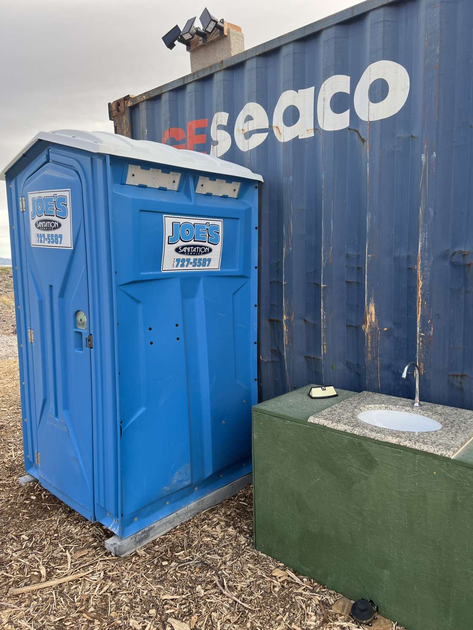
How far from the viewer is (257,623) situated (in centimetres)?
208

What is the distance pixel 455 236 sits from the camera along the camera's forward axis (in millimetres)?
2412

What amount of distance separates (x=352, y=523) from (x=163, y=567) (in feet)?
3.42

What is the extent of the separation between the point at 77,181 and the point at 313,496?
6.57 ft

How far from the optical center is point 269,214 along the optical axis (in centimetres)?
320

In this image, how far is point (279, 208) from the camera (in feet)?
10.3

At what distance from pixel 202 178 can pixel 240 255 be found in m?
0.57

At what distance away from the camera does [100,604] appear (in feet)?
7.27

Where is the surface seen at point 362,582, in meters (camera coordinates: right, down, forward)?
(0.58, 1.23, 2.13)

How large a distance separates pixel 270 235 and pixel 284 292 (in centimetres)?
41

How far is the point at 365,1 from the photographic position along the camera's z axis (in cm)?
255

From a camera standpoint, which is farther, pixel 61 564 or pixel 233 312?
pixel 233 312

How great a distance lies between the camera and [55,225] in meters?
2.63

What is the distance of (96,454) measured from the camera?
2.63m

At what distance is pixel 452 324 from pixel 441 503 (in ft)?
3.28

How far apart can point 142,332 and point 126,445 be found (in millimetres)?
621

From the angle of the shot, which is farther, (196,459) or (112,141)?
(196,459)

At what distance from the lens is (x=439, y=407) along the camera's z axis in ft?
7.97

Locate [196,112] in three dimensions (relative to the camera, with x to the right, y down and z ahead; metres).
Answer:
(-0.31, -1.58, 3.61)

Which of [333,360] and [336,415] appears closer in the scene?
[336,415]

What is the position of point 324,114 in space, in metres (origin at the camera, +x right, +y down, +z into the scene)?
(0.53, -1.22, 2.83)
